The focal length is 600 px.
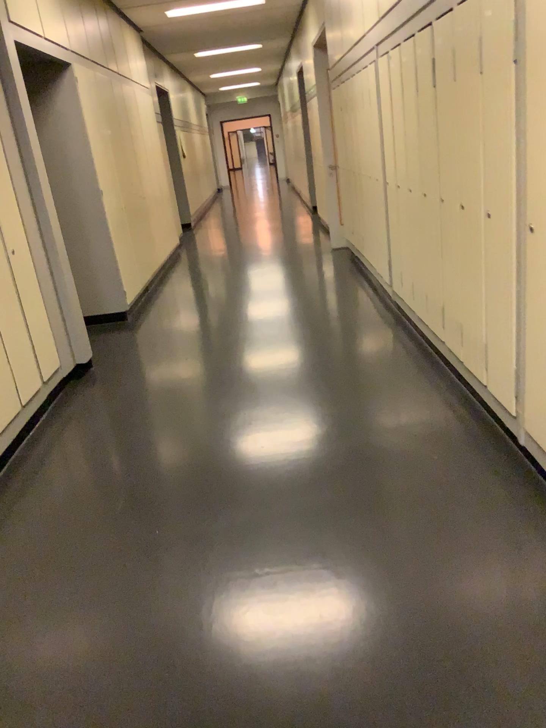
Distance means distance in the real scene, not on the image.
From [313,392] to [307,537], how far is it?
51.5 inches

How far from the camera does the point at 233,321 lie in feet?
16.3

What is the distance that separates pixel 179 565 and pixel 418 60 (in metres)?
2.69

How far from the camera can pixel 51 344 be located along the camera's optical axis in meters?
3.79

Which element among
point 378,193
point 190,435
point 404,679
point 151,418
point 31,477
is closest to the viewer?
point 404,679

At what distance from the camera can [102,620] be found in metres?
1.93

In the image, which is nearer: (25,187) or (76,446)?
(76,446)

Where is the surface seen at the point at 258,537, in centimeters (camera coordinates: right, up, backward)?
(-5, -67, -224)

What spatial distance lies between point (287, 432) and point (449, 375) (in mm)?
1053

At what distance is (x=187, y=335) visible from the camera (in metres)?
4.75

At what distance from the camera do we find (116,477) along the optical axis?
109 inches

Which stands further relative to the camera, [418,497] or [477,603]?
[418,497]

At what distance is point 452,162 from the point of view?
277cm

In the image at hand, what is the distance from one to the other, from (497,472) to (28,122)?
3.35m

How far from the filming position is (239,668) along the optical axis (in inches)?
66.4

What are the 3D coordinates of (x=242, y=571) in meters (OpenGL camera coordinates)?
(-0.10, -0.74, -2.07)

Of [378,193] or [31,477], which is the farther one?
[378,193]

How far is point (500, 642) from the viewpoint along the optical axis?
1653 millimetres

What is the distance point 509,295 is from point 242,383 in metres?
1.81

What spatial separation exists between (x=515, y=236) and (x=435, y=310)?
4.25 feet

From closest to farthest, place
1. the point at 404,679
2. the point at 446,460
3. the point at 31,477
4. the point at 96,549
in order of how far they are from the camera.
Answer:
the point at 404,679
the point at 96,549
the point at 446,460
the point at 31,477

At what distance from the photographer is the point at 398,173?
383cm

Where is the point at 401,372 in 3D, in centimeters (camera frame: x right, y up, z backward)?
(76, -10, -355)
